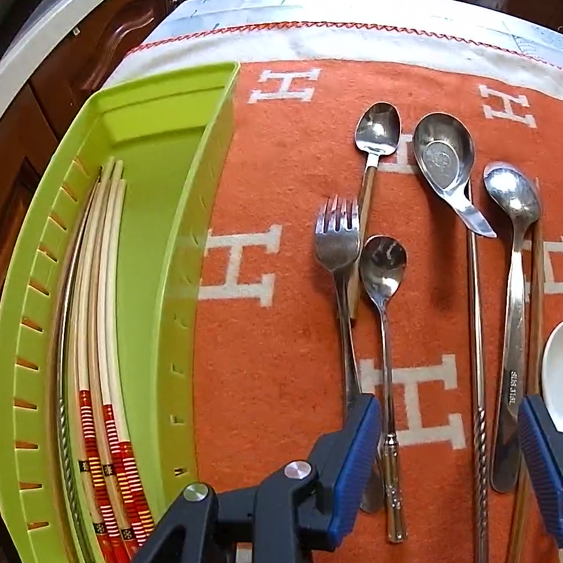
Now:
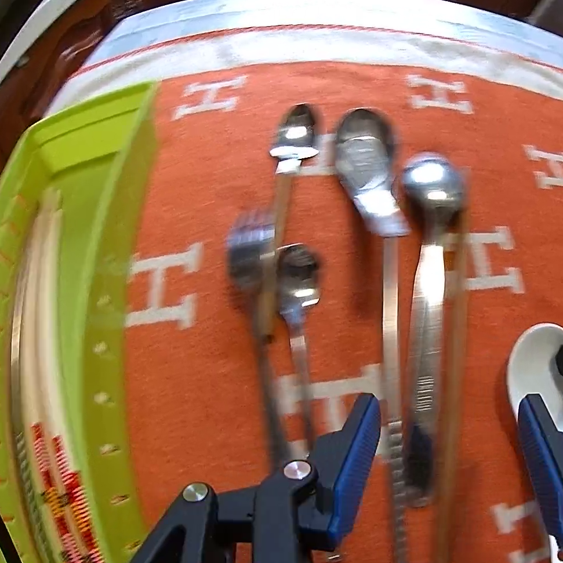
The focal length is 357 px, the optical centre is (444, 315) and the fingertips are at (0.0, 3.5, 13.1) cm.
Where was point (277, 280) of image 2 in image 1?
[362, 267]
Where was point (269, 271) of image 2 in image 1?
[354, 258]
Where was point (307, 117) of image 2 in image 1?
[387, 116]
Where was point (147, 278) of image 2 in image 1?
[222, 254]
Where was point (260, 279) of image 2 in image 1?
[345, 265]
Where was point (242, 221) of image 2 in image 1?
[327, 208]
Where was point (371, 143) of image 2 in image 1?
[449, 147]
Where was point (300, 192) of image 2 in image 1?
[381, 187]
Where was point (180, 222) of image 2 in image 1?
[257, 203]
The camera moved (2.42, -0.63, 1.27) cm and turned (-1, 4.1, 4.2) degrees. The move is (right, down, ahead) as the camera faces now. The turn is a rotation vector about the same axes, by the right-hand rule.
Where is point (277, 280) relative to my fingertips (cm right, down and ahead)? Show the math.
Match in image 1: (362, 267)
Lens distortion: too large to triangulate
Estimated depth ≈ 14.6 cm
Right of the camera ≈ -7.4 cm
Down from the camera ≈ -1.5 cm
From the fingertips = (right, down, depth) - fingertips = (-7.4, -1.5, 14.6) - (0.0, 3.5, 13.1) = (-7.4, -5.0, 1.5) cm
Between the fingers? no
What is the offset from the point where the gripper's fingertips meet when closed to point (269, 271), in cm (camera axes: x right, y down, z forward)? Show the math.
Match in image 1: (354, 258)
Lens distortion: too large to triangulate
Estimated depth ≈ 14.3 cm
Right of the camera ≈ -7.7 cm
Down from the camera ≈ -1.9 cm
From the fingertips = (right, down, depth) - fingertips = (-7.7, -1.9, 14.3) - (0.0, 3.5, 13.1) = (-7.7, -5.4, 1.2) cm
Between the fingers? no
